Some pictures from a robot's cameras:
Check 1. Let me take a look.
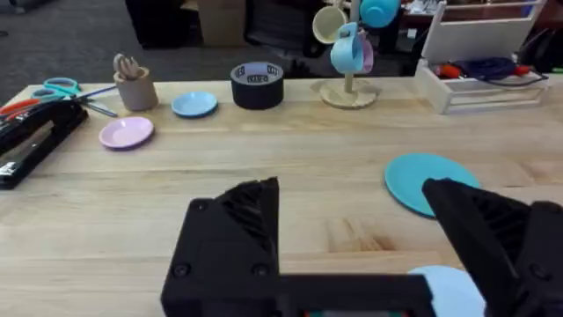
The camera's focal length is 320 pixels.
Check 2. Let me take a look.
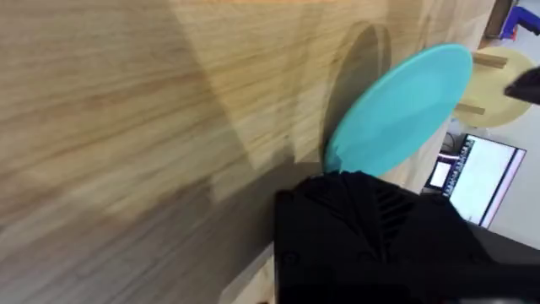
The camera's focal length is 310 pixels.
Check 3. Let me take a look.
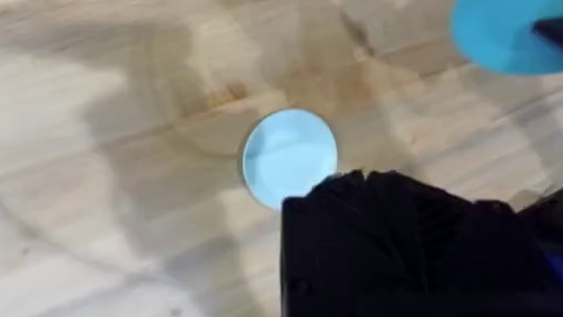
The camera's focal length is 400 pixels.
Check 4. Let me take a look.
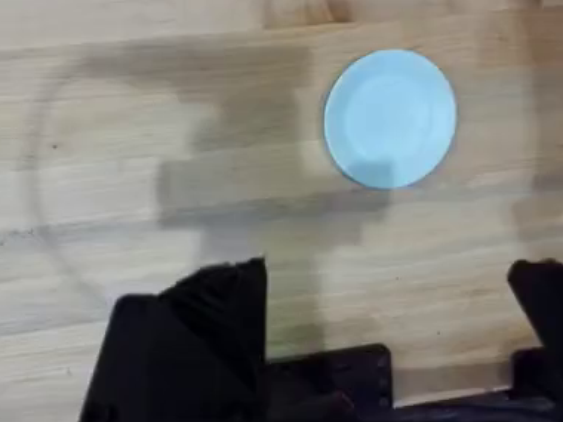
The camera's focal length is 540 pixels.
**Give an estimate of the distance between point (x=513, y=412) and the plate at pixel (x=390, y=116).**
326 millimetres.

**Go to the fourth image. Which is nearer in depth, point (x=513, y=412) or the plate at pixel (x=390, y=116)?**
The plate at pixel (x=390, y=116).

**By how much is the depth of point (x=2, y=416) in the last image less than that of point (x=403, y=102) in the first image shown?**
106 millimetres.

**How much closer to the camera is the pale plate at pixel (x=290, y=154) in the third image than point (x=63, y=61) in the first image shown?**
2093 millimetres.

